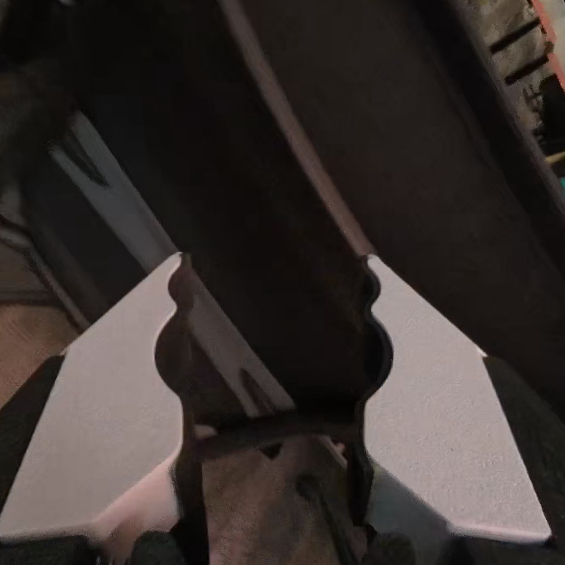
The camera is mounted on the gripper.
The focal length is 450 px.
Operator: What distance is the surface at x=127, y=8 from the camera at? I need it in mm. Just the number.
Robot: 293
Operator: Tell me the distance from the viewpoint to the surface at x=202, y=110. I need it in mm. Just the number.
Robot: 302
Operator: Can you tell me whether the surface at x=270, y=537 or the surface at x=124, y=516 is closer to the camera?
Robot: surface at x=124, y=516
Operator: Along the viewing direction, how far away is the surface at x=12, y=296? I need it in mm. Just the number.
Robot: 915
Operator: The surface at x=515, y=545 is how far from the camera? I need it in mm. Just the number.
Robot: 60
